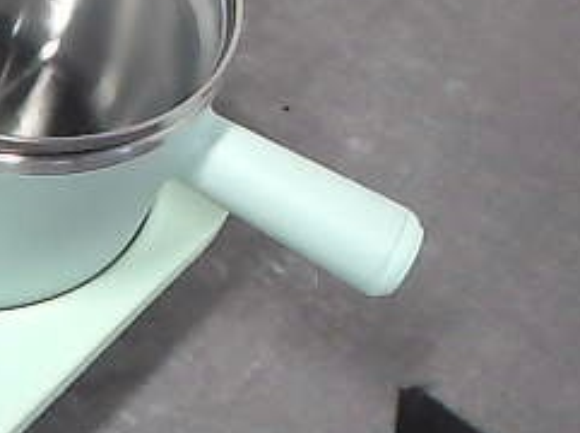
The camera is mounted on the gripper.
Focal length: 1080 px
[request] How wide must the gripper open to fit around the pot handle at (x=309, y=208)? Report lengths in cm. Just the number.
[reply] 2.9
[request] What's the depth to the pot handle at (x=309, y=208)? Report lengths in cm. Just the number.
[reply] 35.2
[request] What would a ruler say the pot handle at (x=309, y=208) is, lengthwise? Report lengths in cm. Just the number.
[reply] 7.8
